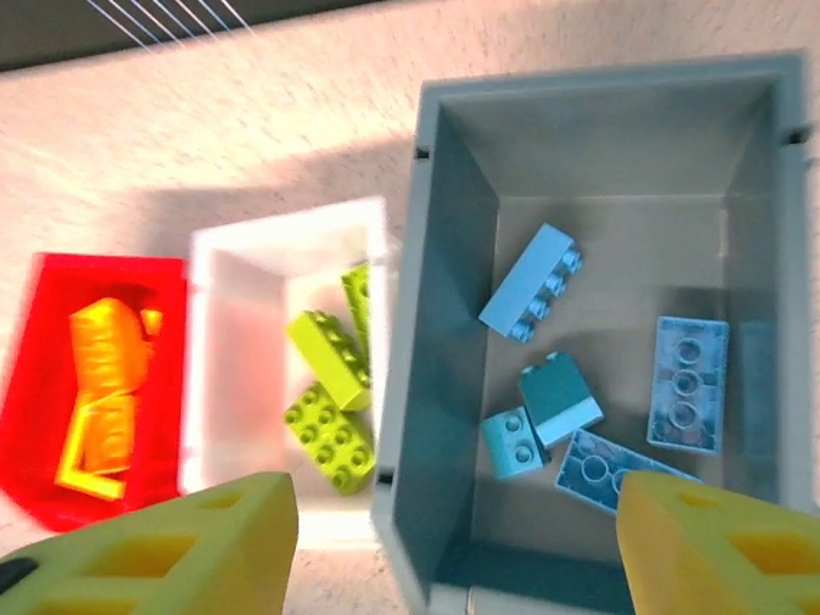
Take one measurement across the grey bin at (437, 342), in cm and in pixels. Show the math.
Real span: about 14.9 cm
Opposite edges: (393, 347), (811, 338)
Span in pixels = sqrt((811 - 393)^2 + (347 - 338)^2) = 418 px
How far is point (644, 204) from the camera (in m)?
0.324
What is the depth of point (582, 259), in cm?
32.8
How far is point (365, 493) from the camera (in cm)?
32.6
